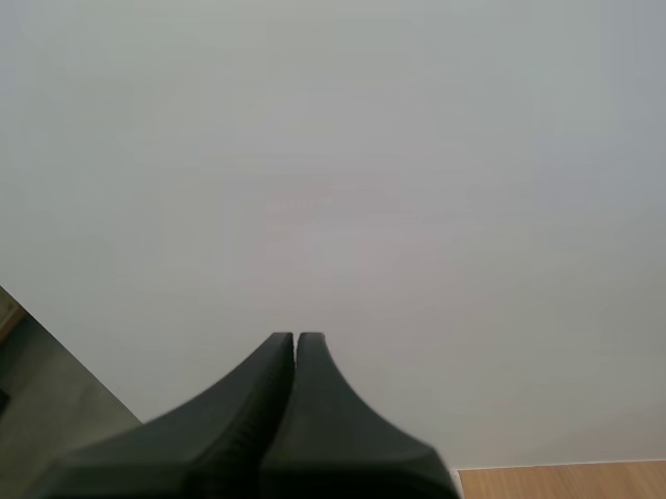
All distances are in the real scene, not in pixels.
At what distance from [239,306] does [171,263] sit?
62mm

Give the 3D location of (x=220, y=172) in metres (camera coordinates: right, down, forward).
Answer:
(-0.073, -0.046, 0.246)

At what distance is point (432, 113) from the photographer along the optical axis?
224mm

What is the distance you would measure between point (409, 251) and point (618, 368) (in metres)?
0.25

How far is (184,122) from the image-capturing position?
0.743 ft

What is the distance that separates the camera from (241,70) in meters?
0.21

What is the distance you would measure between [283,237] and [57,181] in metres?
0.14

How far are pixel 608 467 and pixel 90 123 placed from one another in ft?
2.07

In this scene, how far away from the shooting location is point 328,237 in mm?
278

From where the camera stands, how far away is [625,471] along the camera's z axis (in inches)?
18.86

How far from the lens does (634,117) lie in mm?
225

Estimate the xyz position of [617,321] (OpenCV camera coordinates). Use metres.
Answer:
(0.229, 0.062, 0.331)

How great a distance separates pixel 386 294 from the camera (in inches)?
12.26

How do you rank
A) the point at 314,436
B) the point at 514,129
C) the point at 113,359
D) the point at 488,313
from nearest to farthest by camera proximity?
the point at 314,436 < the point at 514,129 < the point at 488,313 < the point at 113,359

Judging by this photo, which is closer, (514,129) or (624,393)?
(514,129)

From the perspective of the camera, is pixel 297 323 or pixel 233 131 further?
pixel 297 323

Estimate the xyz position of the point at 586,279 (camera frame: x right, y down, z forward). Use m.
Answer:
(0.185, 0.024, 0.301)

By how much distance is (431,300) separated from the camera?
31.6 cm

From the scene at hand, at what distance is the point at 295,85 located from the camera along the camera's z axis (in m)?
0.21

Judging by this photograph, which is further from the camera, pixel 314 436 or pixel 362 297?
pixel 362 297

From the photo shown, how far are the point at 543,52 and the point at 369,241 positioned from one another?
0.484 feet

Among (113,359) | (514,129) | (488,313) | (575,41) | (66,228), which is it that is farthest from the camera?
(113,359)

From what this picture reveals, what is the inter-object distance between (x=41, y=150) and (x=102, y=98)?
0.06m
